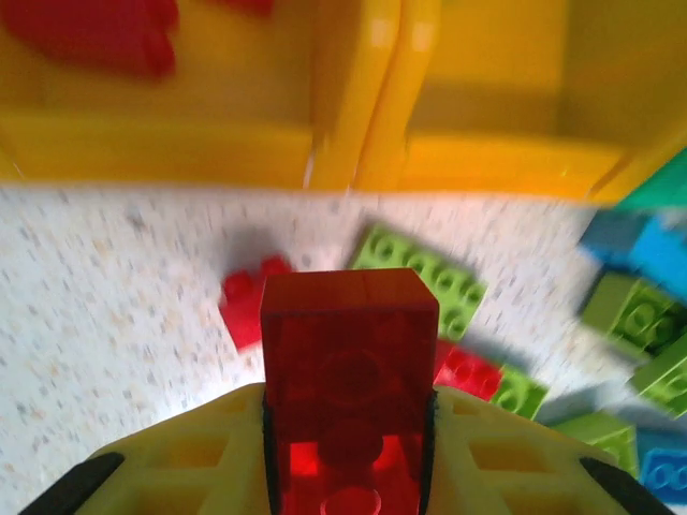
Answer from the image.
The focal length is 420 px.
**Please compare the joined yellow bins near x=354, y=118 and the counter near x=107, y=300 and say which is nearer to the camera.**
The joined yellow bins

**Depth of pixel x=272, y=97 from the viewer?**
0.170 m

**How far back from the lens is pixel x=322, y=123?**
0.143 m

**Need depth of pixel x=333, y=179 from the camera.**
0.148 m

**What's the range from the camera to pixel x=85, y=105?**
0.156 m

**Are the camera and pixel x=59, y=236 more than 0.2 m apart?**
No

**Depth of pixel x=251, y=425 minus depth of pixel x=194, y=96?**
-0.093 m

